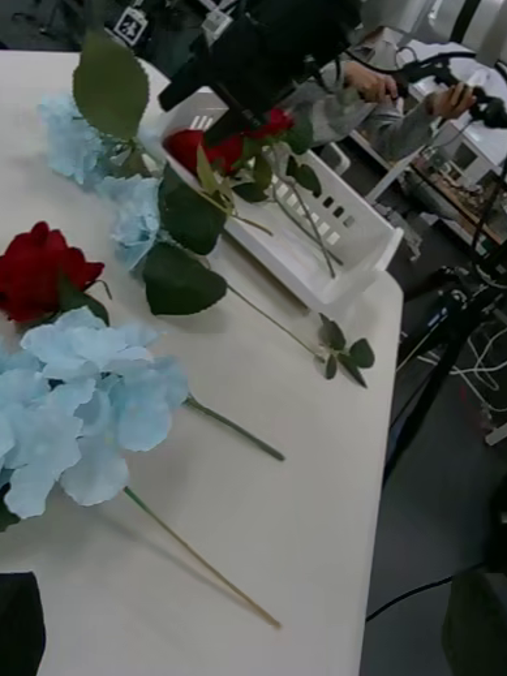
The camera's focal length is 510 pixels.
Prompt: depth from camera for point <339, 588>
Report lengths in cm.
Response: Its depth is about 44.1 centimetres.

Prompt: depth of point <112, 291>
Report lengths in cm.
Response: Roughly 50.9 centimetres from the viewpoint.

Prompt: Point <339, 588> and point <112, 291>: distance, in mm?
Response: I get 346 millimetres.

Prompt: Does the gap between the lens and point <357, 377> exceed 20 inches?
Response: yes

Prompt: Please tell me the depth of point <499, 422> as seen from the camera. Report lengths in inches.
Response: 116.2 inches or so.

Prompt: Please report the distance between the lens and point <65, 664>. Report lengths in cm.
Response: About 28.3 centimetres from the camera.

